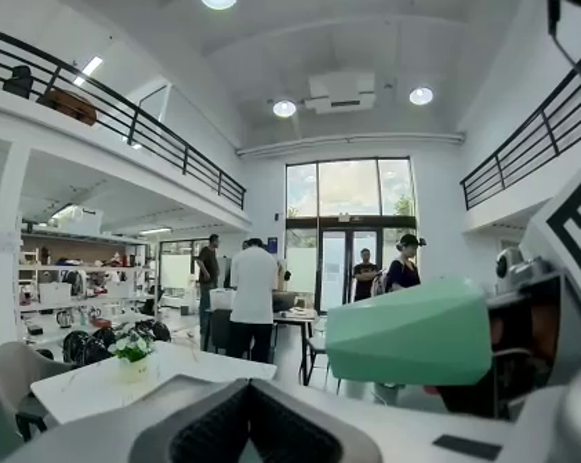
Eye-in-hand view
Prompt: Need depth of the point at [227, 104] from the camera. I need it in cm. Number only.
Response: 499.0

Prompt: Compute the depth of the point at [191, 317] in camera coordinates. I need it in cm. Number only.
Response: 446.3

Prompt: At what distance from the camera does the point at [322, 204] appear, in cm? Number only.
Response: 568.5

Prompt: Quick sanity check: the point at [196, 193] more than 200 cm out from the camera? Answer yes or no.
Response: yes

